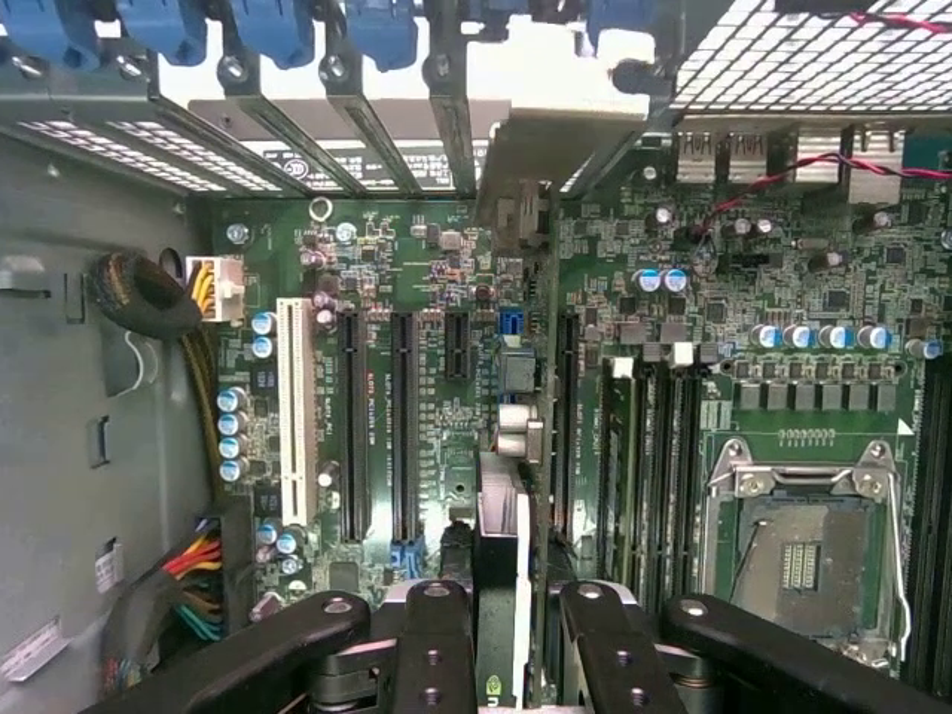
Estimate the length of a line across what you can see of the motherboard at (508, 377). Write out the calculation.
True size ≈ 27.4 cm
Edges: (220, 344), (919, 425)
Apparent size = sqrt((919 - 220)^2 + (425 - 344)^2) = 704 px
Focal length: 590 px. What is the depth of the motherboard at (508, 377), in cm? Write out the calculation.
Distance from the camera = focal length * true size / apparent size = 590 * 27.4 / 704 = 23.0 cm
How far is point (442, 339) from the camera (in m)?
0.226
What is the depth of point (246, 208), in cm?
22.3
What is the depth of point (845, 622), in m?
0.231
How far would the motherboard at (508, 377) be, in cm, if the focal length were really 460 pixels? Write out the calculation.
Distance from the camera = focal length * true size / apparent size = 460 * 27.4 / 704 = 17.9 cm
